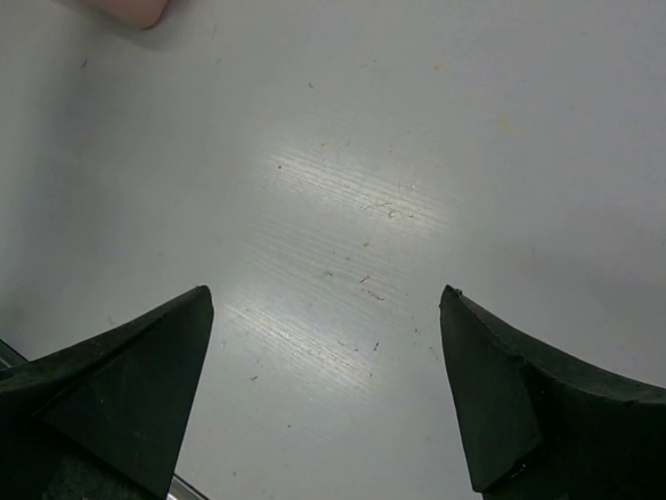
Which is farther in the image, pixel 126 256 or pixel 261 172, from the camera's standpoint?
pixel 126 256

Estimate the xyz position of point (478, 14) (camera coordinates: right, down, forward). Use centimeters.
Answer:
(11.3, -18.3, 34.2)

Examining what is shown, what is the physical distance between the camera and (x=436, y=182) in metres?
0.340

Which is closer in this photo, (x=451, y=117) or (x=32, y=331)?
(x=451, y=117)

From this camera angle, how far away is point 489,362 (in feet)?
0.328

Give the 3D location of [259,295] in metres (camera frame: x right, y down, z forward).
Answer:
(-0.062, 0.038, 0.382)

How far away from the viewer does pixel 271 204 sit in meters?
0.387

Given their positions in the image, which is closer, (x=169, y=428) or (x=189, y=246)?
(x=169, y=428)

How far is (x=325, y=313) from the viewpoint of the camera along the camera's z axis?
0.359m

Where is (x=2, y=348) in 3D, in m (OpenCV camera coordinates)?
(-0.352, 0.105, 0.479)

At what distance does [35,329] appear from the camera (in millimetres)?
468

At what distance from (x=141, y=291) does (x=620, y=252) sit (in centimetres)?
39.7

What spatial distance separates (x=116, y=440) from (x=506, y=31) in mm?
362

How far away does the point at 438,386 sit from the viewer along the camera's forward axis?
1.061ft

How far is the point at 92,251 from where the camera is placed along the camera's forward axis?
17.81 inches

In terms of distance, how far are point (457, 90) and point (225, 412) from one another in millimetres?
323

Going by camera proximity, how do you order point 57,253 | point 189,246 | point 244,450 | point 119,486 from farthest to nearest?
point 57,253, point 189,246, point 244,450, point 119,486

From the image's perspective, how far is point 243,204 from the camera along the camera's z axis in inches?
15.62

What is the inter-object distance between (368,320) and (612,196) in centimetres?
19.1

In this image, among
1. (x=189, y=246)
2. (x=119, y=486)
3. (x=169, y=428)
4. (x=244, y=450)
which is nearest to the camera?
(x=119, y=486)

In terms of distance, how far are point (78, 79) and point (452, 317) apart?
0.515 meters

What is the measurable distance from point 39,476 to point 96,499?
0.064 feet

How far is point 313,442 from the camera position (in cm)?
35.2
